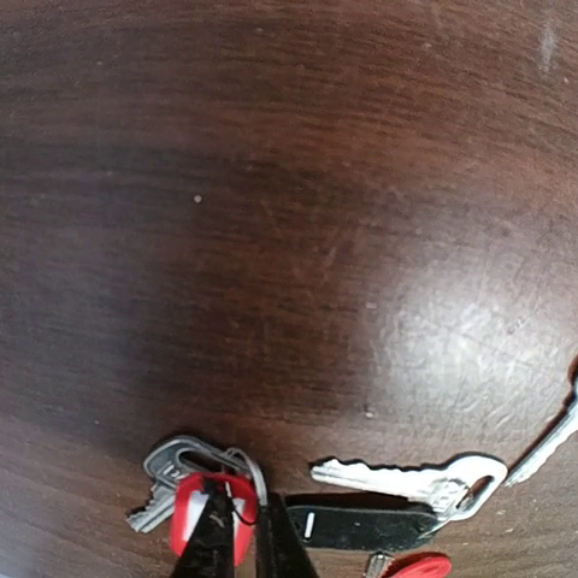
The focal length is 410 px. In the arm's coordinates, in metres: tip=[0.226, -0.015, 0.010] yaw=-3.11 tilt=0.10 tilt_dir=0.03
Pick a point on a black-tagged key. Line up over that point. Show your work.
Black-tagged key: pixel (363, 524)
Where the gripper would land: (247, 495)
Offset right in the image ≈ 0.031 m
Offset up in the image ≈ -0.008 m
Image right, in the arm's axes = (cos(yaw), sin(yaw)) = (cos(-3.11), sin(-3.11)) = (-1.000, -0.032)
Image up, in the arm's axes = (-sin(yaw), cos(yaw)) = (0.032, -1.000)
Move = offset right · image right + offset up · image up = 0.031 · (-1.000, -0.032) + (-0.008) · (0.032, -1.000) = (-0.031, 0.007) m
Target = tip + move = (0.226, -0.015) + (-0.031, 0.007) = (0.195, -0.008) m
Length of the move = √((-0.031)² + 0.007²) = 0.032 m
Lined up already (within 0.02 m)? 0.032 ≥ 0.02, so no
